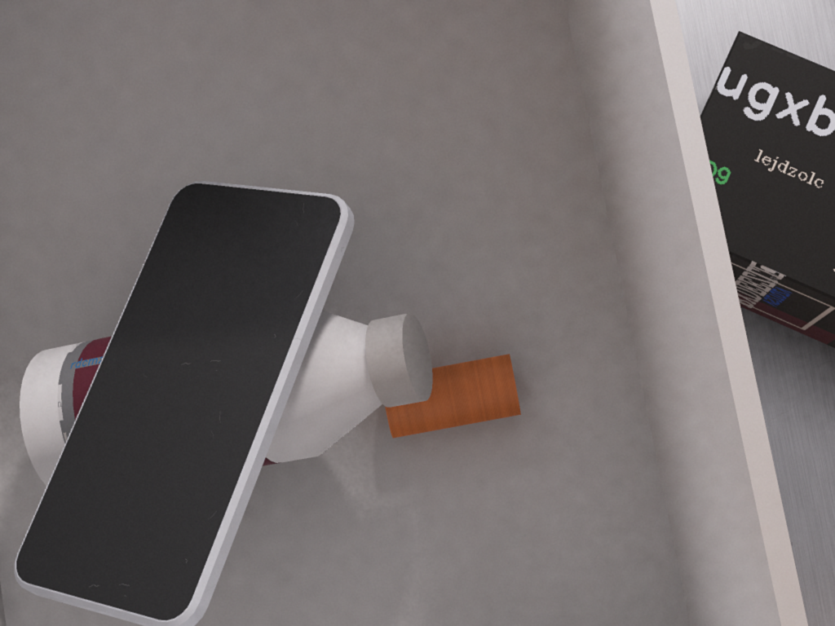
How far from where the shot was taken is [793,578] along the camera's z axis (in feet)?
1.161

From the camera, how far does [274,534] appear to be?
0.580 metres

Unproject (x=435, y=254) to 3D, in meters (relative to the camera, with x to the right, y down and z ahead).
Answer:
(0.007, -0.022, 0.590)

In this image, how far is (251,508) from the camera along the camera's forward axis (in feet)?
1.908

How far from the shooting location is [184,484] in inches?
19.30

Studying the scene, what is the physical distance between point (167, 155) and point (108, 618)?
0.579 ft

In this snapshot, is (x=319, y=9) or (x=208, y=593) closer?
(x=208, y=593)

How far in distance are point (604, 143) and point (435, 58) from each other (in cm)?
8.7

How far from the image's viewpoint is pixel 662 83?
0.380 meters

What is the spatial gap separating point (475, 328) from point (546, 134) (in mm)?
79

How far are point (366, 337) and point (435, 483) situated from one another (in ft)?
0.280

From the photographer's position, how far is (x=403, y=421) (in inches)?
22.11

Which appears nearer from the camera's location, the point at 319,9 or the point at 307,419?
the point at 307,419

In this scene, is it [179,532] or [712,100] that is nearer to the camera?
[179,532]

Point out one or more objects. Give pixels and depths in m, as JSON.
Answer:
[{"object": "phone", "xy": [185, 403], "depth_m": 0.505}]

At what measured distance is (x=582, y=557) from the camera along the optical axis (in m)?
0.571

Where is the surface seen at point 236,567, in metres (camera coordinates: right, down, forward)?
(-0.067, 0.094, 0.579)

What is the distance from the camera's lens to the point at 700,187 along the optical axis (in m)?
0.368
